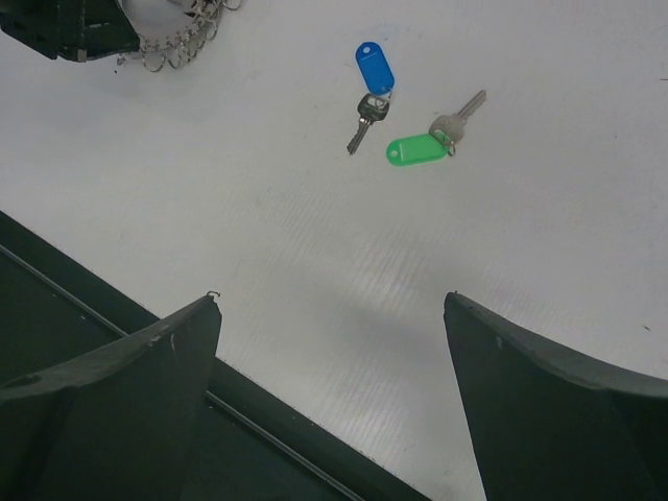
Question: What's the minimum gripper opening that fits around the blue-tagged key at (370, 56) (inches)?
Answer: 0.8 in.

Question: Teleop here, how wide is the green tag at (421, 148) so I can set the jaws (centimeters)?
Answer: 2.3 cm.

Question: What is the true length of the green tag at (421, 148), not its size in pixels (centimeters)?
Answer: 4.2 cm.

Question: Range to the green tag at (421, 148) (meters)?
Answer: 0.317 m.

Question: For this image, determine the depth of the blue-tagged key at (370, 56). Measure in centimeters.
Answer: 33.3 cm.

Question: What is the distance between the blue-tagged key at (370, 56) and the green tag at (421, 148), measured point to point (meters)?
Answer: 0.090 m.

